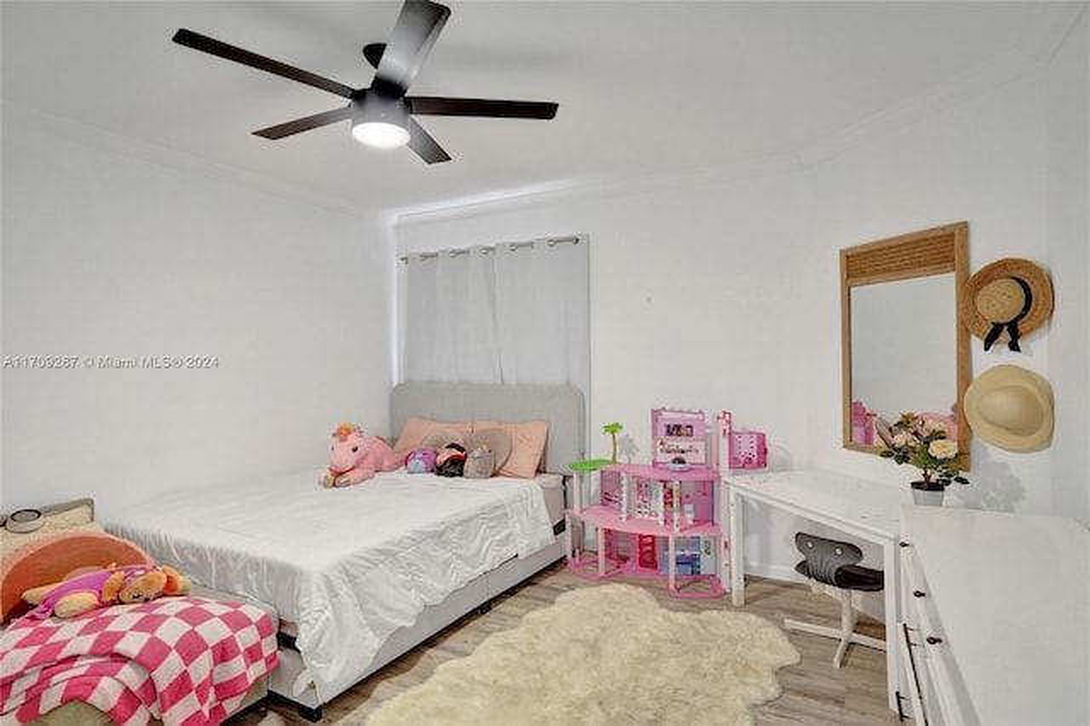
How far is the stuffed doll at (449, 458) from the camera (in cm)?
369.3
